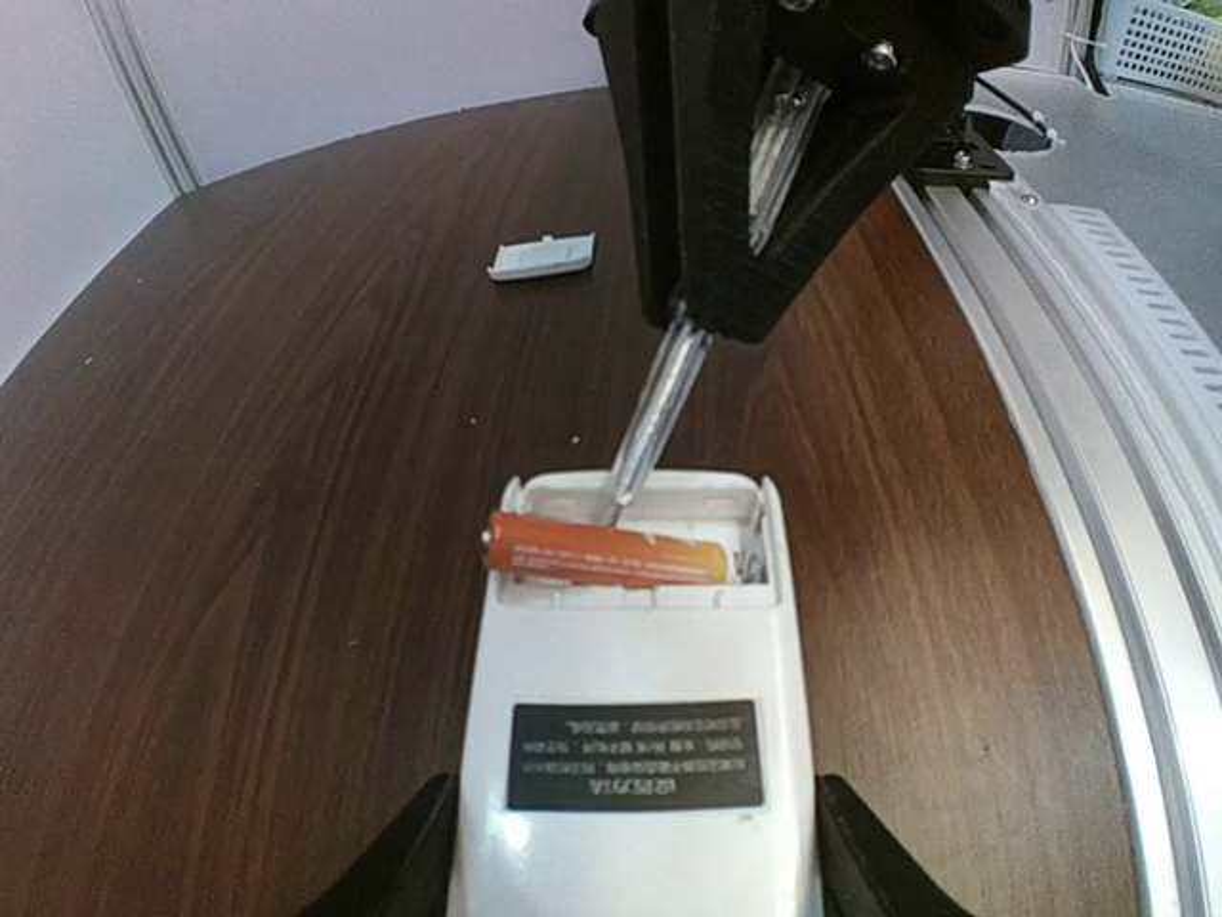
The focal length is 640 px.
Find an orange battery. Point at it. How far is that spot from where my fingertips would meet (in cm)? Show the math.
Where the fingertips would meet: pixel (633, 811), depth ≈ 9.3 cm
Orange battery: pixel (527, 545), depth ≈ 10.8 cm
Forward = object depth − fingertip depth = 10.8 − 9.3 = 1.5 cm
Right of the fingertips ≈ -1.8 cm
Down from the fingertips ≈ -4.2 cm
Distance = √(forward² + right² + down²) = √(1.5² + (-1.8)² + (-4.2)²) = 4.8 cm
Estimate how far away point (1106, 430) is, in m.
0.19
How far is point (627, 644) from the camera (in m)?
0.10
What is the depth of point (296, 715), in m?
0.16
